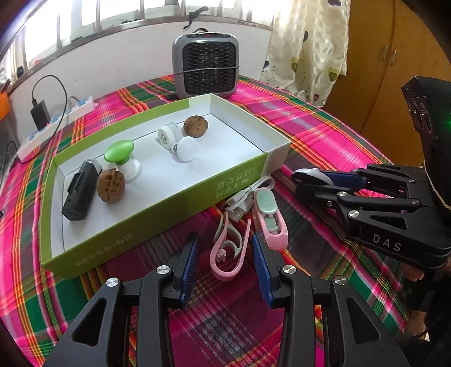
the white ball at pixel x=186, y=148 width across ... 2.1 centimetres.
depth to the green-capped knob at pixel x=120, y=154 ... 13.8 centimetres.
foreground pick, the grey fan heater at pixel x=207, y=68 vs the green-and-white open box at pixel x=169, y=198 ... The green-and-white open box.
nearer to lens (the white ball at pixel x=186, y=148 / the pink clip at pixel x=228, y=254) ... The pink clip.
